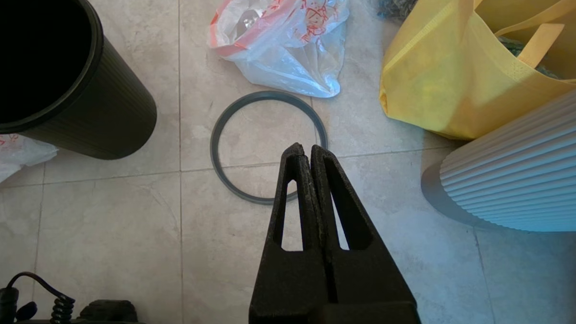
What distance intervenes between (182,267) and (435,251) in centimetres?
52.4

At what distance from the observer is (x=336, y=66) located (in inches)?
27.61

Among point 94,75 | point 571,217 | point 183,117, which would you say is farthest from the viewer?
point 183,117

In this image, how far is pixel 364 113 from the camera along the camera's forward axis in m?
0.699

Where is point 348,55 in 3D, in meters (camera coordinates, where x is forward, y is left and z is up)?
(0.728, -0.142, 0.251)

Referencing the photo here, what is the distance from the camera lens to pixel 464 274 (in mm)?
620

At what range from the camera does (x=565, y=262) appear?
62.6 centimetres

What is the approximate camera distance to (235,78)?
721 millimetres

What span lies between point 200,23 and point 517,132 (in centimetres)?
69.1

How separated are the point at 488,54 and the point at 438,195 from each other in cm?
28.6

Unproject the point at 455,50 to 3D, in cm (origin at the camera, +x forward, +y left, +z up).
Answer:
(49.9, -27.1, 18.1)

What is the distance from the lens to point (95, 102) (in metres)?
0.495

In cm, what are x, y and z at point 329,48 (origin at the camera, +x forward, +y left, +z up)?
(70.4, -9.3, 25.9)

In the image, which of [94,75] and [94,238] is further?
[94,238]

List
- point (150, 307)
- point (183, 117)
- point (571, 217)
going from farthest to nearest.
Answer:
point (183, 117) > point (150, 307) > point (571, 217)

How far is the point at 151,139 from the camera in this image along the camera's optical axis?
69.2 centimetres

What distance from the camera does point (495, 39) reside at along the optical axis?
40.0 cm

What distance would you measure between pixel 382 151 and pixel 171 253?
19.69 inches

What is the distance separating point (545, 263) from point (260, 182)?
2.013 ft

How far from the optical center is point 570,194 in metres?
0.349

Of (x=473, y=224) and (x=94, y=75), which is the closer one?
(x=94, y=75)

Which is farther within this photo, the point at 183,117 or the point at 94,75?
the point at 183,117

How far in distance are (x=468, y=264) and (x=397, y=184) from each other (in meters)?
0.213
